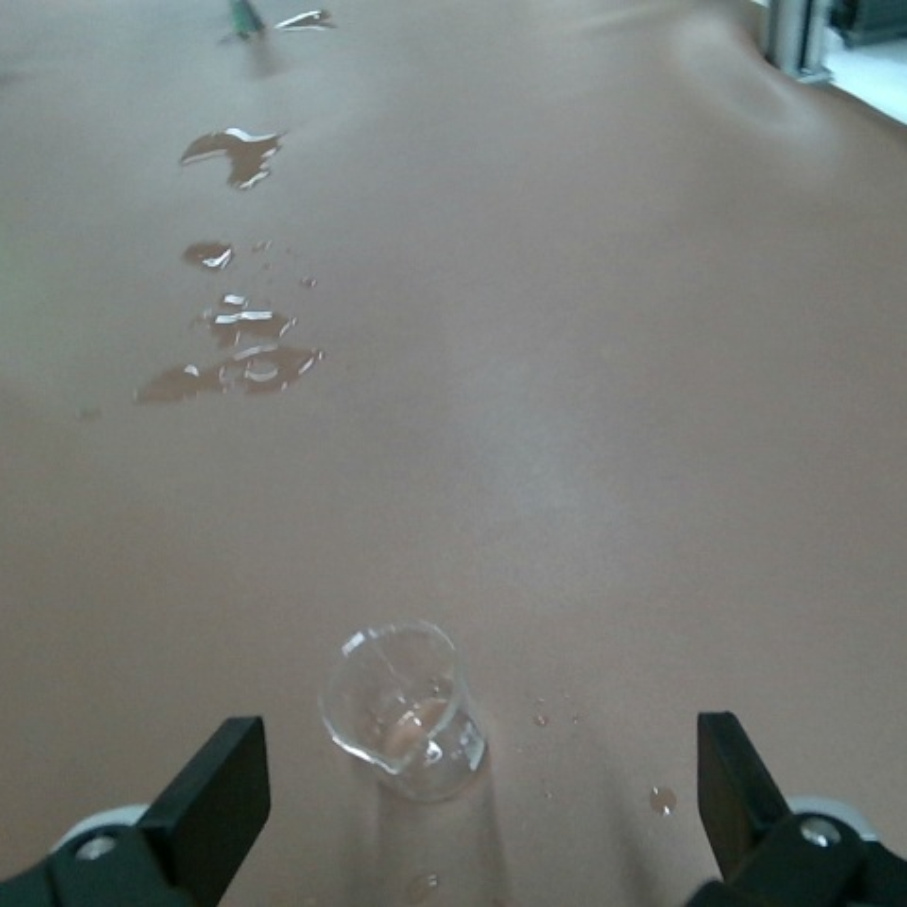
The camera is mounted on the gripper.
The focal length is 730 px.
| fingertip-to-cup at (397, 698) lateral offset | Left by 4.7 cm. |
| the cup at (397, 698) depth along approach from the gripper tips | 14.9 cm. |
